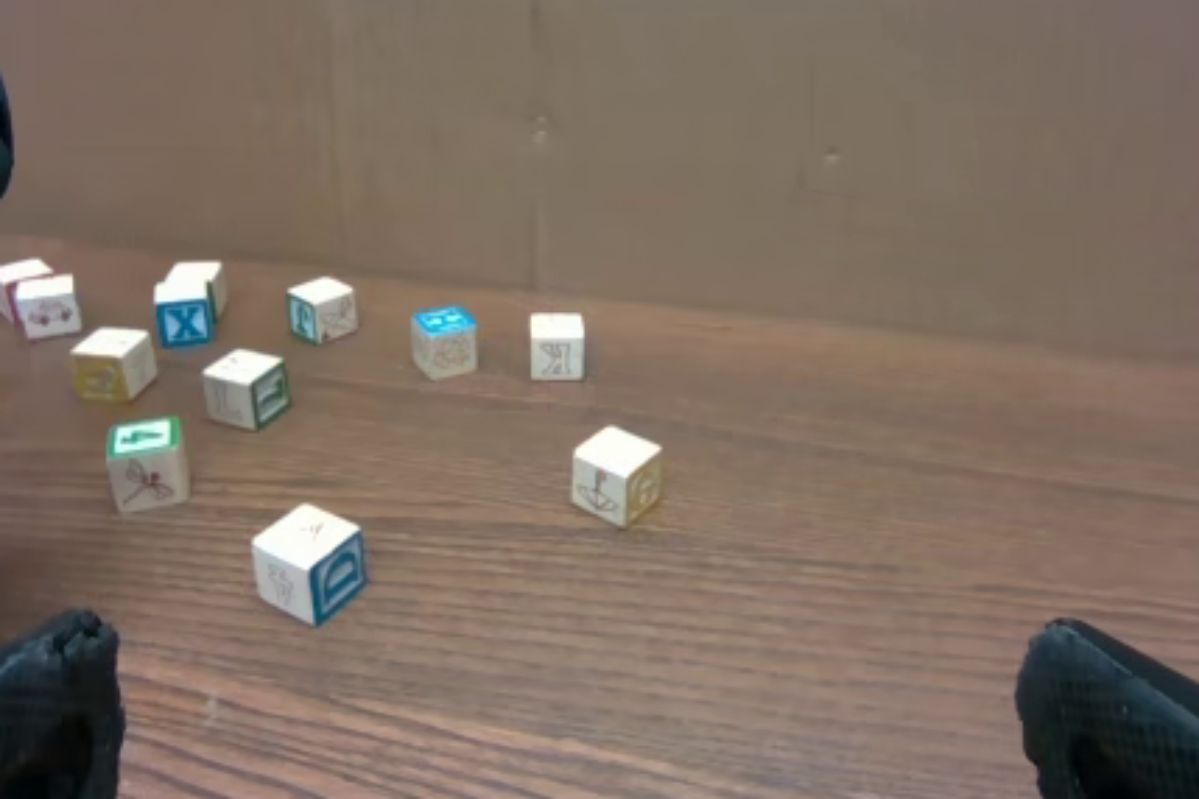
| camera-to-pale cube located at 146,456 distance (meters) | 0.401 |
| the block located at 308,557_width (meters) | 0.044 |
| direct distance the pale cube located at 146,456–the block located at 308,557 (meters) | 0.113 |
